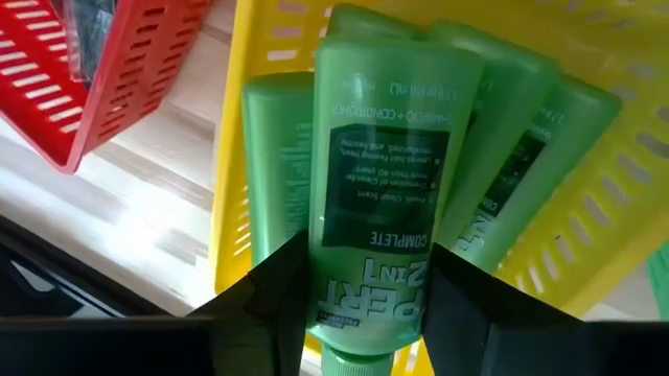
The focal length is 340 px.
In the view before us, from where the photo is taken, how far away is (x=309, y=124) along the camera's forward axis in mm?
86

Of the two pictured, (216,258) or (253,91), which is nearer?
(253,91)

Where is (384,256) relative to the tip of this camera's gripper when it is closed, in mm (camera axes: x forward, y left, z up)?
(-33, -1, 5)

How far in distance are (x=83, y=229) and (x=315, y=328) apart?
0.297 metres

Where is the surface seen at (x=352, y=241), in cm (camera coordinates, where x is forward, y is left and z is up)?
(7.6, -0.4, -1.1)

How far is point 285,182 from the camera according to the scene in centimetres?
9.1

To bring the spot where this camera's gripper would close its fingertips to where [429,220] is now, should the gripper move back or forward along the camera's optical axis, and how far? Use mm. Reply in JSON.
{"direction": "back", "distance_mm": 34}

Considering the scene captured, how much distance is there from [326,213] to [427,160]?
0.025 meters

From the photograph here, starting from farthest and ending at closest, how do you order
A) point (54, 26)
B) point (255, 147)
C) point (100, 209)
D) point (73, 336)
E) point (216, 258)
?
point (100, 209)
point (54, 26)
point (216, 258)
point (255, 147)
point (73, 336)

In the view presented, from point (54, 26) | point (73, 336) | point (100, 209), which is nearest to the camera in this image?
point (73, 336)

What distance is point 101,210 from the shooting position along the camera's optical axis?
0.260 metres

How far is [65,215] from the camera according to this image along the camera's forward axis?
0.918 feet

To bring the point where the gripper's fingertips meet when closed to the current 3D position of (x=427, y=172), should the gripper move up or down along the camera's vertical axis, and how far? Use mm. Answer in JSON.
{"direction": "up", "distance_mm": 23}

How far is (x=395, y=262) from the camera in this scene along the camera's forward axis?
7.7 centimetres

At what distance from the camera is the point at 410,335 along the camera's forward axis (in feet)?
0.275

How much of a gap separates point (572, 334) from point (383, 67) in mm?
52

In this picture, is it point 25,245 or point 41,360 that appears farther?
point 25,245

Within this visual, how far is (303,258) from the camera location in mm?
83

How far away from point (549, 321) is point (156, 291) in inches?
11.99

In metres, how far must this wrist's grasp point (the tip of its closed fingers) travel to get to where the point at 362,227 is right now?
0.037

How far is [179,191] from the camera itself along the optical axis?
224 millimetres

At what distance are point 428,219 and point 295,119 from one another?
40mm

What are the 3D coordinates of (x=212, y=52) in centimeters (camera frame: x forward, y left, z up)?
(17.6, 6.5, 7.3)

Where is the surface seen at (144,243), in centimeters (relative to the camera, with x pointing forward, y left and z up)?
(26.1, 14.9, -4.0)

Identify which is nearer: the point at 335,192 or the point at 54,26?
the point at 335,192

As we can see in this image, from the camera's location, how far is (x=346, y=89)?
6.8cm
